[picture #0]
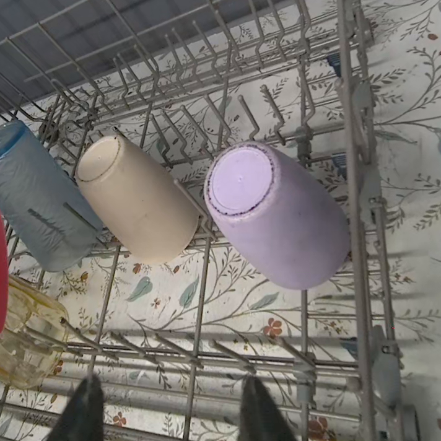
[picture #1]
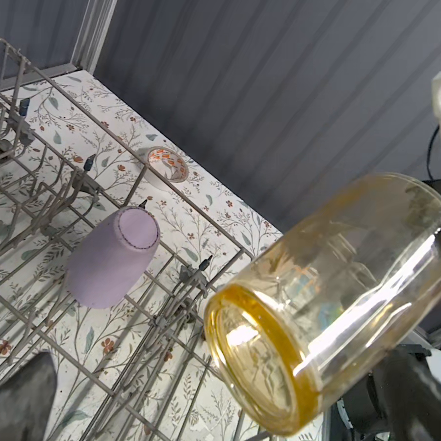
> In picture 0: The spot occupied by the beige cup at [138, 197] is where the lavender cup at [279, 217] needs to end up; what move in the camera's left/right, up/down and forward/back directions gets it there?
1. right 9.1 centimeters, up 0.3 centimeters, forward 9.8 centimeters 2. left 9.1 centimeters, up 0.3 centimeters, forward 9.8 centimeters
2.
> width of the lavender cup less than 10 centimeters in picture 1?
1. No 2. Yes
2.
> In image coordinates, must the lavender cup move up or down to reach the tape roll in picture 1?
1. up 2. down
1.
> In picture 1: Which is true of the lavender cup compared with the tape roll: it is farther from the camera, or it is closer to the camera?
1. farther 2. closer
2.
